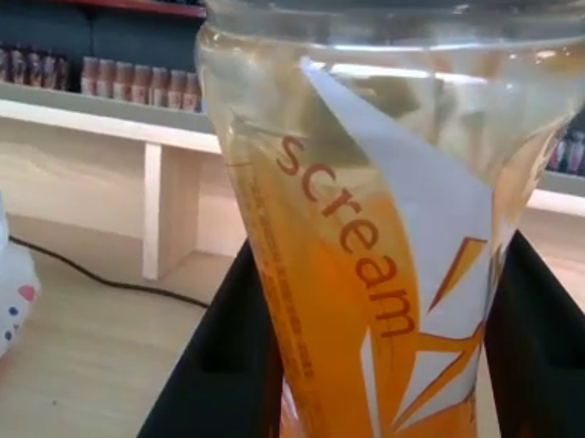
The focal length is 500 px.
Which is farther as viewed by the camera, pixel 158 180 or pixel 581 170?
pixel 581 170

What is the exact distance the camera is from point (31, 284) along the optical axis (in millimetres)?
458

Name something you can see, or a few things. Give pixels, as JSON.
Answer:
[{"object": "bottle", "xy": [384, 240]}]

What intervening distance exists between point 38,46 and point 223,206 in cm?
212.0

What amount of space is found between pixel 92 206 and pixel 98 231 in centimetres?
3.4

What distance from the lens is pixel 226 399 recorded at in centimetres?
7.6

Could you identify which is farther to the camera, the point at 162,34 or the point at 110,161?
the point at 162,34

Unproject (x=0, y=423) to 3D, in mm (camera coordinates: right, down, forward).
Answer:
(-194, 138, 348)

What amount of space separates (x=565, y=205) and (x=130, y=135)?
17.48 inches

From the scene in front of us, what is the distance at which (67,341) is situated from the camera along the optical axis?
0.45 m

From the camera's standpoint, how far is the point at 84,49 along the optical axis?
230.4cm

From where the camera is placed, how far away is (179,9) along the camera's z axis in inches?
77.60

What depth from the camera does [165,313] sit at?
502 mm

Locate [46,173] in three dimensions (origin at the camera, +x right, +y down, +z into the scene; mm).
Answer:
(-330, -60, 713)

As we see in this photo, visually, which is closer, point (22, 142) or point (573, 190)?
point (573, 190)

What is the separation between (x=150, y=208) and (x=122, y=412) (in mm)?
261

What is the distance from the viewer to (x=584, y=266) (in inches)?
22.26

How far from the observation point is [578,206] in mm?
444
